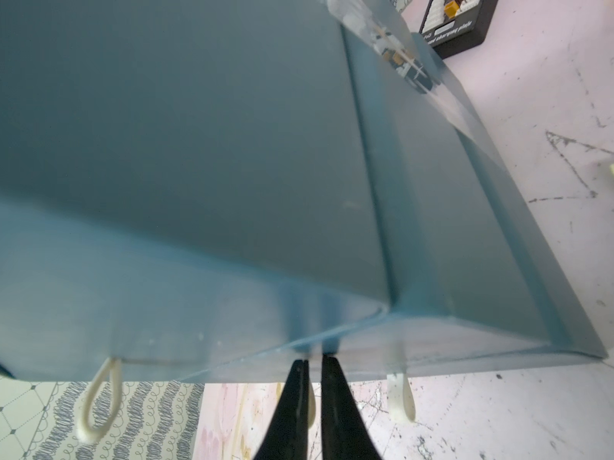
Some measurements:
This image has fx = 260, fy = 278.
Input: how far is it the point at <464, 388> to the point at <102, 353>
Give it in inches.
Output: 8 inches
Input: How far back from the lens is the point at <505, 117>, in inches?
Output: 7 inches
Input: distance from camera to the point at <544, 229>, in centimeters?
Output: 15 centimeters
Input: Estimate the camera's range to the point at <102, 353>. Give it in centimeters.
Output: 8 centimeters
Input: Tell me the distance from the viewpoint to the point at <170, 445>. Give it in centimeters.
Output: 55 centimeters
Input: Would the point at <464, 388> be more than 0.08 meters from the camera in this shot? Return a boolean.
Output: true
